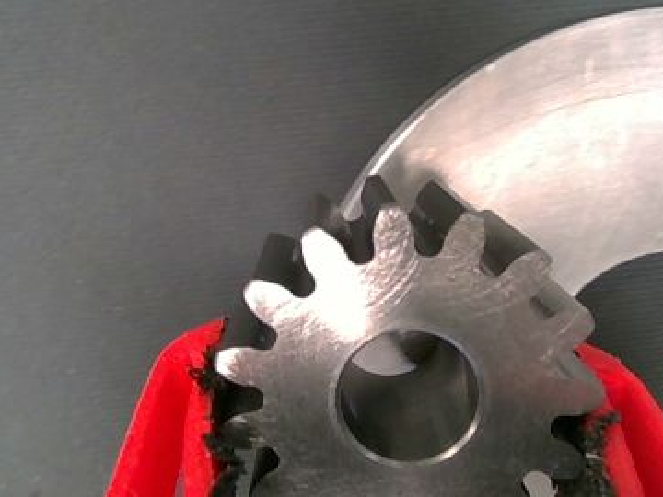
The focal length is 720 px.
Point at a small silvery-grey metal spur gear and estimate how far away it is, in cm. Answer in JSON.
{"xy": [415, 374], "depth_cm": 9.5}
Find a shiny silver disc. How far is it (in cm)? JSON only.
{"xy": [632, 135], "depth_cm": 12.0}
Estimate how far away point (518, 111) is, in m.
0.119
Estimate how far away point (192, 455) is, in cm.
7.6
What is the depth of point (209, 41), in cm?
12.1
